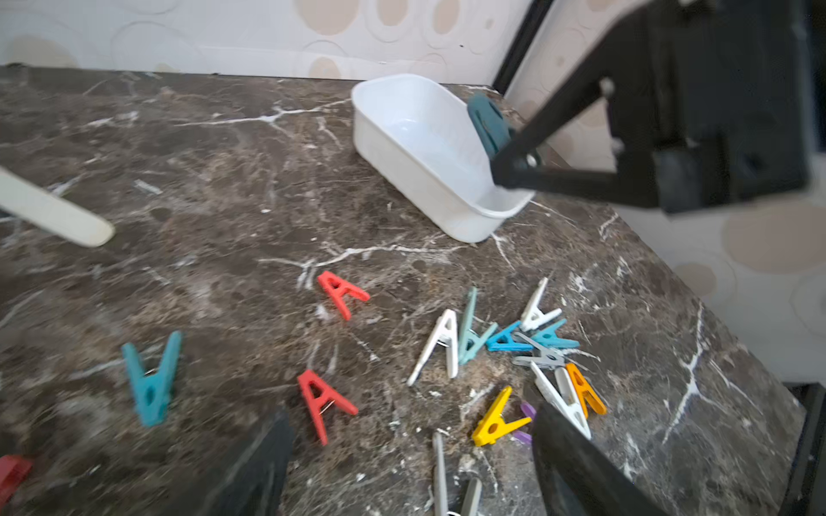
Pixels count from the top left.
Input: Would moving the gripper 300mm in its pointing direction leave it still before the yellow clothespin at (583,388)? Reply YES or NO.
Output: NO
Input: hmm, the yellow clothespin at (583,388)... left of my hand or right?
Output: right
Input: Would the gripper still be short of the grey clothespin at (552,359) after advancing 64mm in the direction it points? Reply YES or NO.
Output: YES
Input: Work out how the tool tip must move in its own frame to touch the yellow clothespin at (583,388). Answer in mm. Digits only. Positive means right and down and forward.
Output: (171, 149, 137)
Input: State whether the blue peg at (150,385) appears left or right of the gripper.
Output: left
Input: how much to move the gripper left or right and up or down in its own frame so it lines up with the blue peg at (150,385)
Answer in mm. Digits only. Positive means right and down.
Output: (-166, 65)
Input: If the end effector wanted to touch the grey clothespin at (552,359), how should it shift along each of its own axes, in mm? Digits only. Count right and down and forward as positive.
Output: (146, 134, 158)
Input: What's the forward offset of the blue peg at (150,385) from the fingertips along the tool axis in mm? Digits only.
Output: 68
